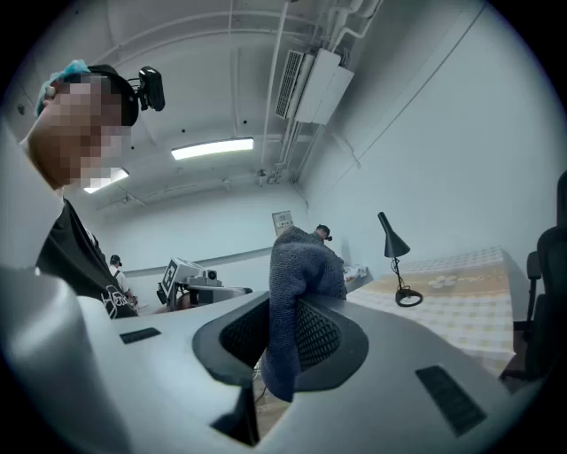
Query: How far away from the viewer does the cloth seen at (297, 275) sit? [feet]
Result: 0.3 ft
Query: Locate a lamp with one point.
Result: (392, 245)
